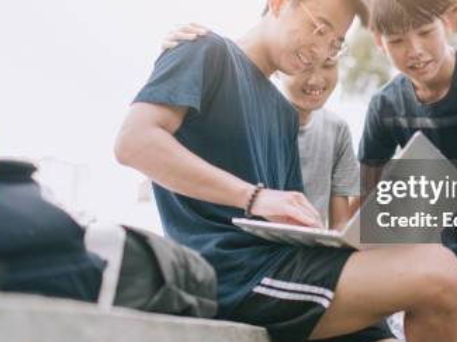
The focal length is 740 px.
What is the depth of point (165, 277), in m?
1.490
